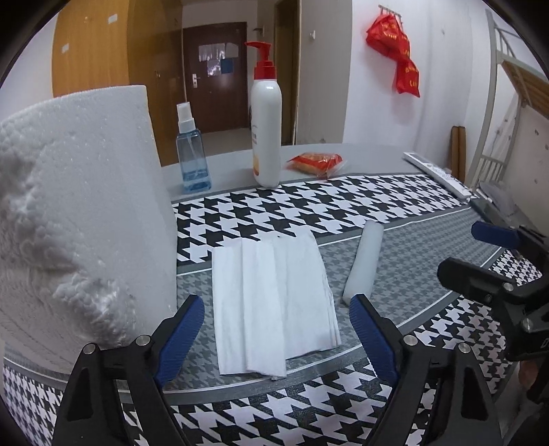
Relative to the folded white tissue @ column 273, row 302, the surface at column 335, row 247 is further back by 5.0 centimeters.
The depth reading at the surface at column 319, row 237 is 21.3 centimeters.
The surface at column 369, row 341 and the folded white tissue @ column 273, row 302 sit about 8.4 centimeters from each other.
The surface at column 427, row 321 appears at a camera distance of 13.7 centimeters.
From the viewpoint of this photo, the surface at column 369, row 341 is 8.1 centimeters away.
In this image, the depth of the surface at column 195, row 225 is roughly 22.7 centimeters.
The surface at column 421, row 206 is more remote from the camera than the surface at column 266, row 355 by 14.9 centimeters.
